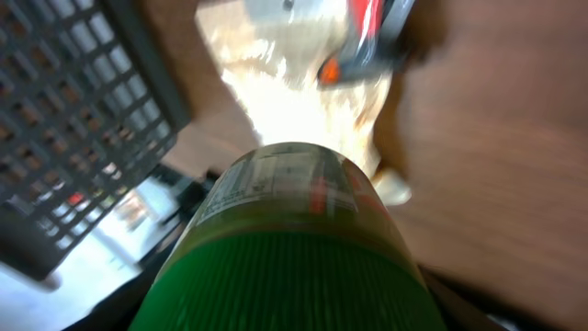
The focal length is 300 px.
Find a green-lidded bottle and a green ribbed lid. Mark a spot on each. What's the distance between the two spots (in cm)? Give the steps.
Green-lidded bottle: pixel (290, 261), depth ≈ 5.9 cm
Green ribbed lid: pixel (287, 280), depth ≈ 5.6 cm
Difference across the image ≈ 0.3 cm
Depth difference = 5.9 - 5.6 = 0.3 cm
Distance = √(difference across the image² + depth difference²) = √(0.3² + 0.3²) = 0.4 cm
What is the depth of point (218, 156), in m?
0.501
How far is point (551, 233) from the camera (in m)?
0.224
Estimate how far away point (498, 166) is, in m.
0.214
